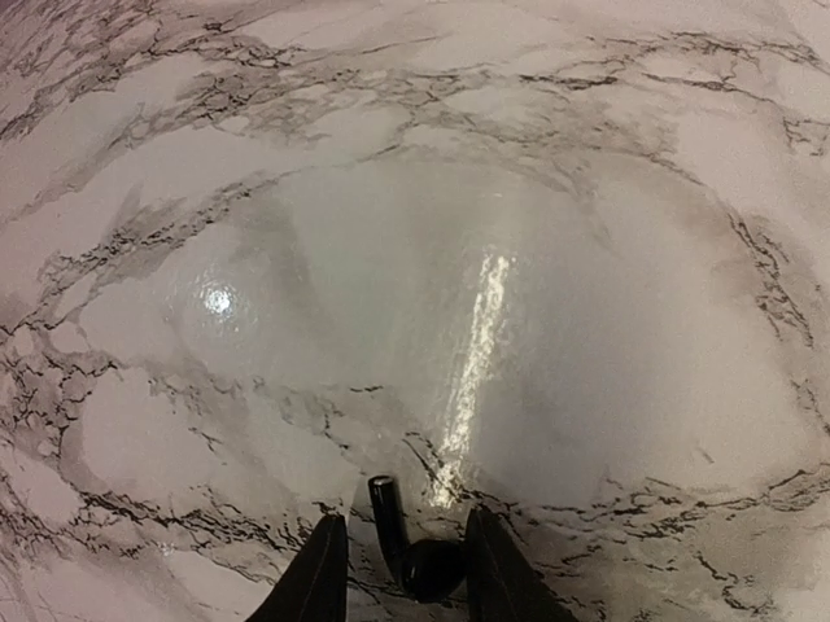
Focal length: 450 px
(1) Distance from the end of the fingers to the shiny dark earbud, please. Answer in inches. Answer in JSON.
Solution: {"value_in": 0.4}
